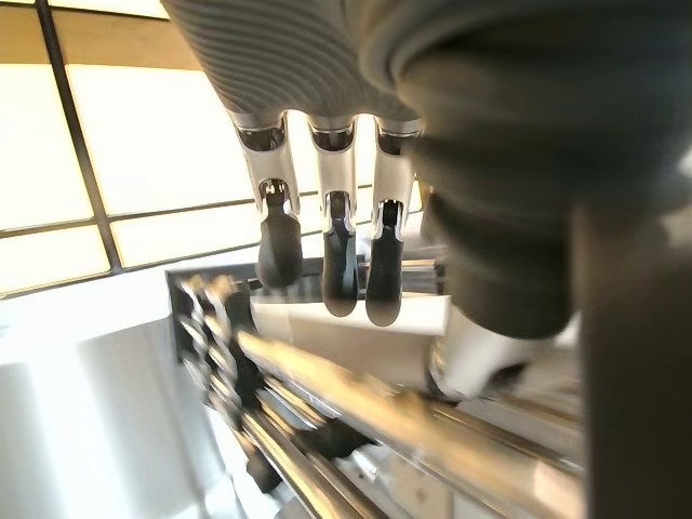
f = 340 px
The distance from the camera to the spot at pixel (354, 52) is 3 inches.
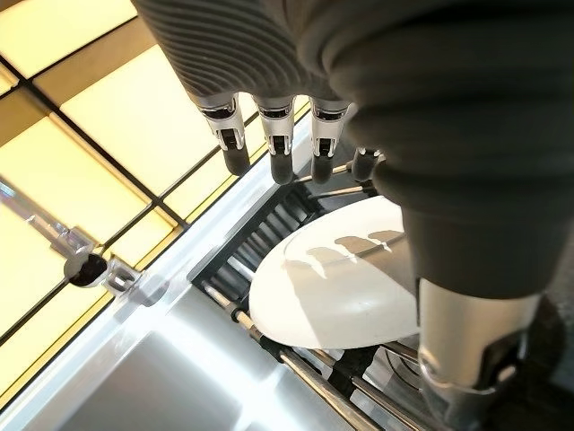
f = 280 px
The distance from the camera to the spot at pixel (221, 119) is 5 inches.
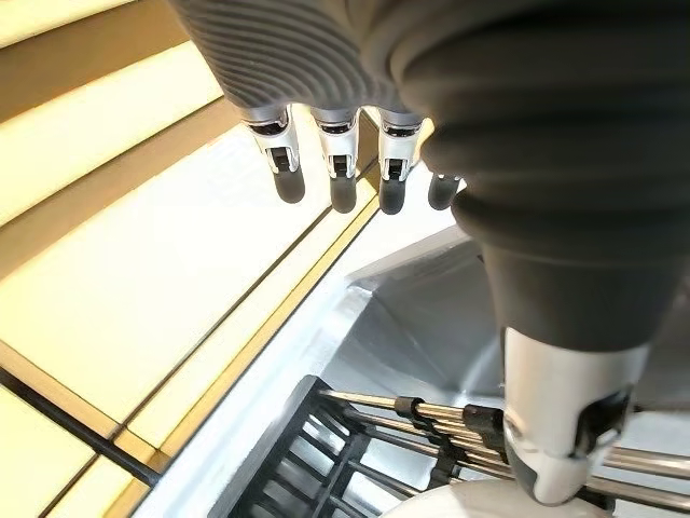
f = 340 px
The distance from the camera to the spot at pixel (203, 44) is 3 inches.
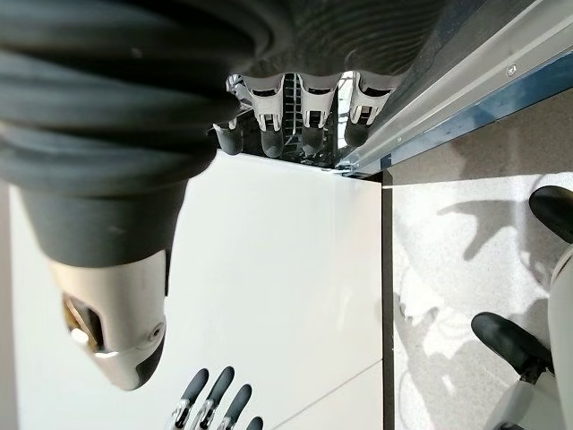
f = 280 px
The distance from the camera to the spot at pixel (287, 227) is 19 inches.
